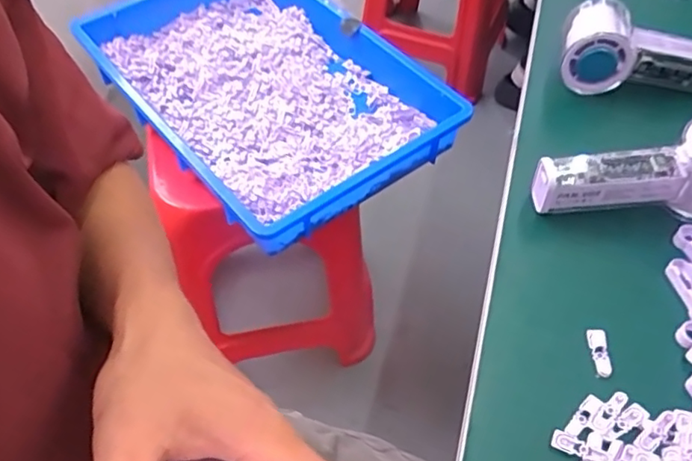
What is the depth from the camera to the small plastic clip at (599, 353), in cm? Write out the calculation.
Edges: (594, 328), (604, 378)
True span across the view ≈ 3.4 cm
Apparent span = √((604 - 594)² + (378 - 328)²) = 51 px
Focal length ≈ 570 px
Distance = focal length × true span / apparent span = 570 × 3.4 / 51 = 38.0 cm
